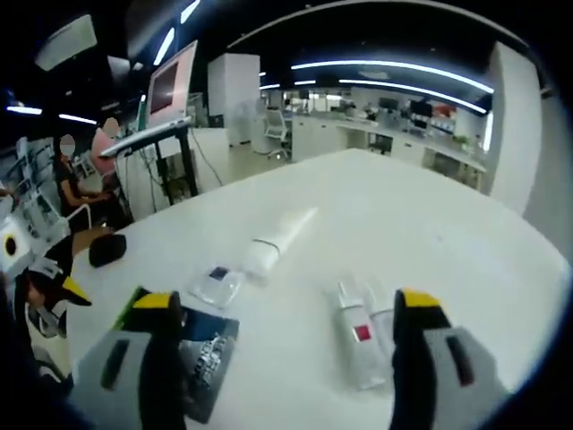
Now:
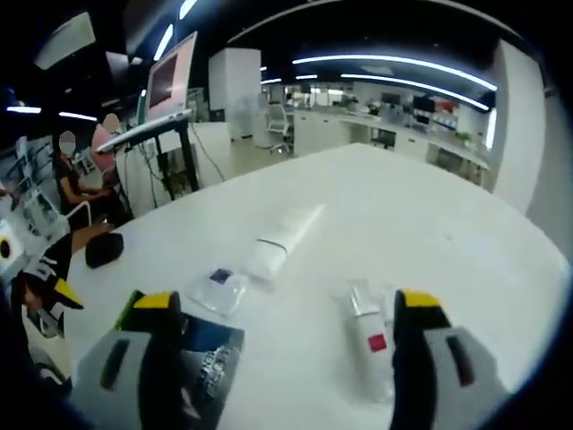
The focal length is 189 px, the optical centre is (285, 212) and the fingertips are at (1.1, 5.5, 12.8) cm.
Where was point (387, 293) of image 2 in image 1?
[373, 288]
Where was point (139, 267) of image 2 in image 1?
[139, 268]
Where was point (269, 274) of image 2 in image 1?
[263, 271]
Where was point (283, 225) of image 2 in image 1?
[278, 227]
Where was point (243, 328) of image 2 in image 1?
[238, 319]
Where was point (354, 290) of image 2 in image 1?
[340, 285]
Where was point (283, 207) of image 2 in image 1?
[278, 210]
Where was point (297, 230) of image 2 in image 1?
[290, 231]
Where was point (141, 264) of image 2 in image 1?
[141, 265]
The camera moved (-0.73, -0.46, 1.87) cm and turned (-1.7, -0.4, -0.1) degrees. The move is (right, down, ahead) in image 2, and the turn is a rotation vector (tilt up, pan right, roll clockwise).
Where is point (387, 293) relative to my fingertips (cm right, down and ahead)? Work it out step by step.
Same point in image 1: (373, 288)
Lens distortion: too large to triangulate
Depth ≈ 15.3 cm
Right of the camera ≈ 10.0 cm
Down from the camera ≈ 7.9 cm
From the fingertips = (right, down, depth) - fingertips = (10.0, 7.9, 15.3) - (1.1, 5.5, 12.8) = (8.9, 2.4, 2.5) cm
Would the fingertips close on that exact spot? no
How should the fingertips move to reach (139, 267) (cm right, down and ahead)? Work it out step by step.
Same point in image 1: (139, 268)
Lens distortion: too large to triangulate
Depth ≈ 20.4 cm
Right of the camera ≈ -21.2 cm
Down from the camera ≈ 8.0 cm
From the fingertips = (right, down, depth) - fingertips = (-21.2, 8.0, 20.4) - (1.1, 5.5, 12.8) = (-22.3, 2.5, 7.6) cm
Would the fingertips close on that exact spot? no
